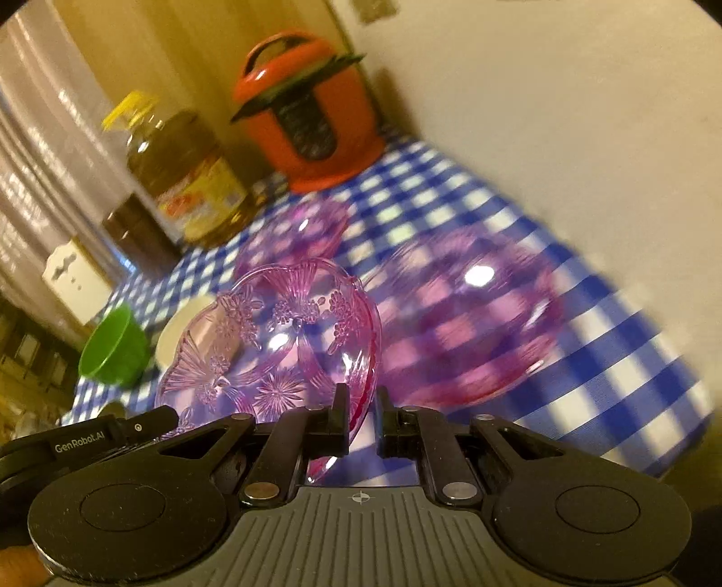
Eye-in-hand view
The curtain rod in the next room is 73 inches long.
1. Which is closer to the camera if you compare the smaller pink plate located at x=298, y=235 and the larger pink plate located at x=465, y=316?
the larger pink plate
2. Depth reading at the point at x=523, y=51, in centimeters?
19.6 centimetres
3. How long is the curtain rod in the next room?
The curtain rod in the next room is 73 inches long.
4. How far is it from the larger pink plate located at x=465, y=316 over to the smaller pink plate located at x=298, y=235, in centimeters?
31.0 centimetres
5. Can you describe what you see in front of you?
I see a table with a blue and white checked cloth, set against a pale wall. On it are several see-through pink plates, a green bowl, a big bottle of amber liquid with a yellow cap, a dark brown cylinder and an orange appliance with a handle. My black gripper is at the bottom of the view, right by the nearest pink plate.
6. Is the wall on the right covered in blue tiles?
No, the wall is plain and pale.
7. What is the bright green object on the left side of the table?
A small bowl
